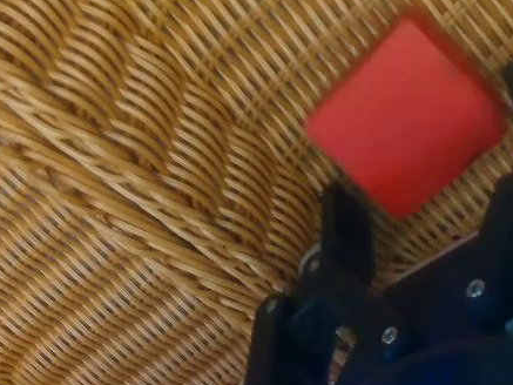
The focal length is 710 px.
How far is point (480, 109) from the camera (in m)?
0.24
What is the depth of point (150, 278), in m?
0.35
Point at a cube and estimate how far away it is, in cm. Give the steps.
Location: (406, 114)
Edges: (356, 64), (463, 171)
Span in the image = √((463 − 356)² + (171 − 64)²) = 151 px
Actual span ≈ 5.4 cm
Depth = focal length × actual span / span in the image = 710 × 5.4 / 151 = 25.4 cm
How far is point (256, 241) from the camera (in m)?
0.29
